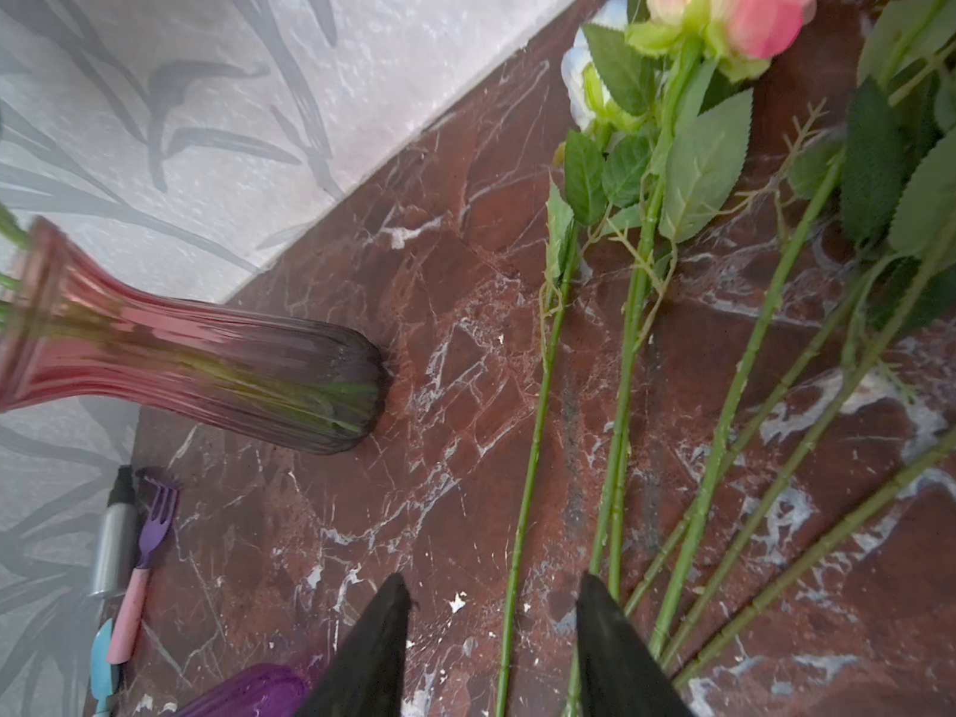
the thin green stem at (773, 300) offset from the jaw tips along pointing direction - 10 cm.
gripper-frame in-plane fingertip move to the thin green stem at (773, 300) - 12 cm to the right / 3 cm up.
